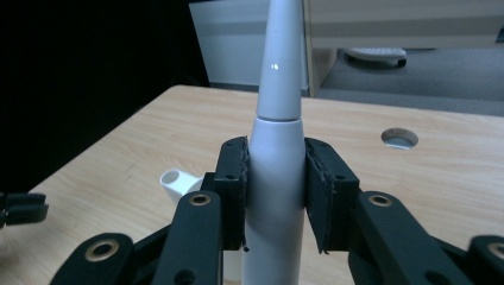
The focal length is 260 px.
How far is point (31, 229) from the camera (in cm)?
38.3
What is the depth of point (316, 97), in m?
1.656
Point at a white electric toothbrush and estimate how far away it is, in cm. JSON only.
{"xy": [275, 195], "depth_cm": 9.0}
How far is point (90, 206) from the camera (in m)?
0.398
